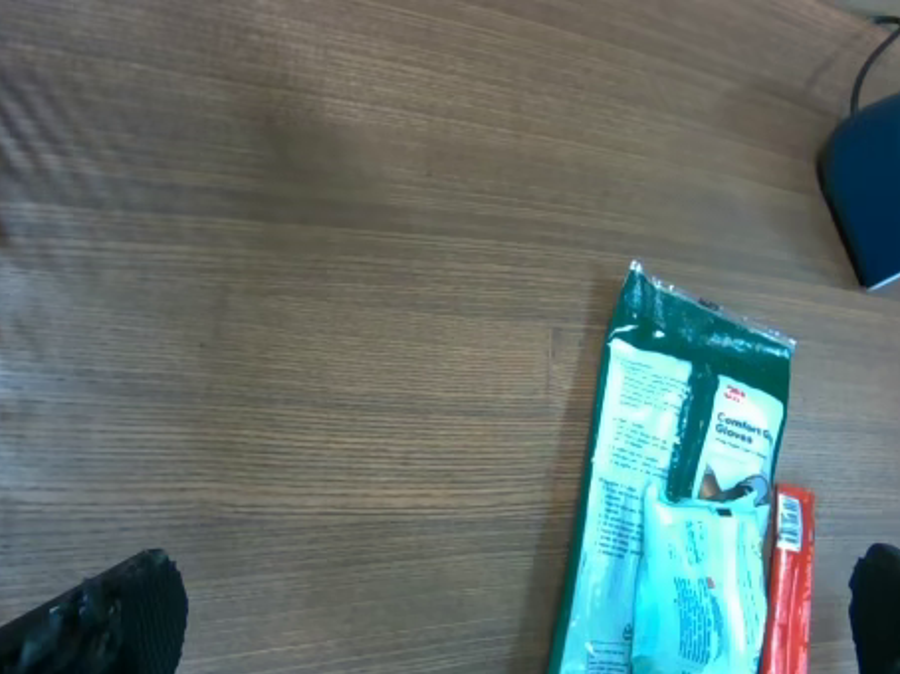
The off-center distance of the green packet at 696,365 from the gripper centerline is 10.1 cm to the right.
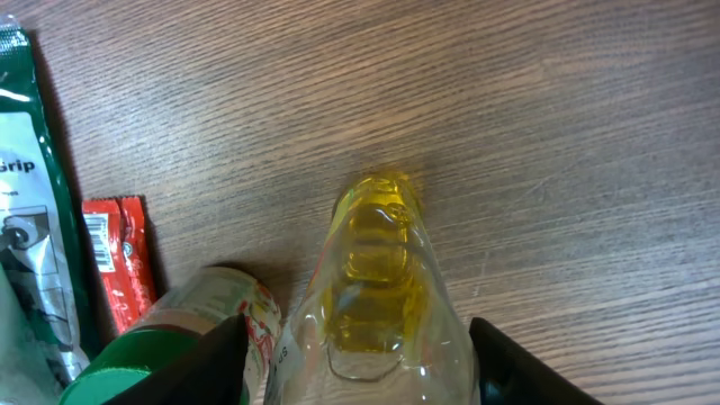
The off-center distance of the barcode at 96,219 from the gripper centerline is 14.2 cm to the left.
